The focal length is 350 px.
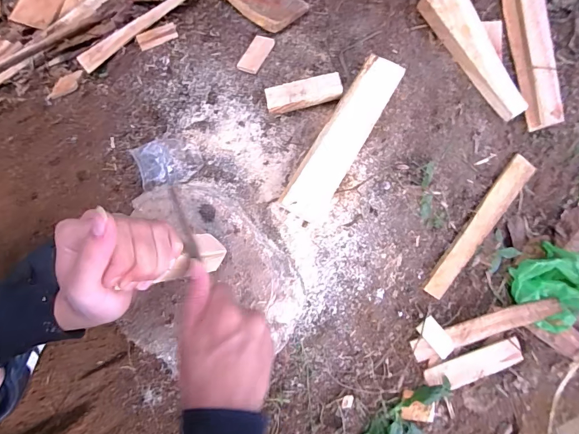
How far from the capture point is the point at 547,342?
0.70m

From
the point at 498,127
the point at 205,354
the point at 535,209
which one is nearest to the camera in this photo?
the point at 205,354

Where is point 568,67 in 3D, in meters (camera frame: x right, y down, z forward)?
(0.471, -0.253, 0.595)

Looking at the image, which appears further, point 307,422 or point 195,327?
point 307,422

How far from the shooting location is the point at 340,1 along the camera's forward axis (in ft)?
2.04

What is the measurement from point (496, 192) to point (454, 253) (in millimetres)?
129

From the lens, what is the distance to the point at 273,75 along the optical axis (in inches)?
22.99

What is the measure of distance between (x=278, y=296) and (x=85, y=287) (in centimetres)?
21.5

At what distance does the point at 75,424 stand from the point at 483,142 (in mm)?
797

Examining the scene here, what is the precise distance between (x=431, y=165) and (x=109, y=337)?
0.59 m

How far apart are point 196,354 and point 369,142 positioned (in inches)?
16.55

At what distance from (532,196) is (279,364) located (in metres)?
0.57

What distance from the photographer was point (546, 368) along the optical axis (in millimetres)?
711

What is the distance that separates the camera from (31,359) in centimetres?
46.5

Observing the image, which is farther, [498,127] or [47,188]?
[498,127]

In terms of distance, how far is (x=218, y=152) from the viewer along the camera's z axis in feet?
1.81

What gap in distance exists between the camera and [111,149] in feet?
1.79

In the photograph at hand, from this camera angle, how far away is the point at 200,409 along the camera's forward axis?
0.26 m

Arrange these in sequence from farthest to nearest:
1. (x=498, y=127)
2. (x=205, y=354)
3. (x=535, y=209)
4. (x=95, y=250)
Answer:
(x=535, y=209) → (x=498, y=127) → (x=205, y=354) → (x=95, y=250)

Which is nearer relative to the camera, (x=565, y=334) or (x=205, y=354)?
(x=205, y=354)

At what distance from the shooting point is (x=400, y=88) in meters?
0.58

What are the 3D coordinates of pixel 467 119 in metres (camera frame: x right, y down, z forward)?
(0.302, -0.167, 0.597)

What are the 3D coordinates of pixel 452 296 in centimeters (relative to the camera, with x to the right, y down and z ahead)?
(31.3, 15.3, 67.7)
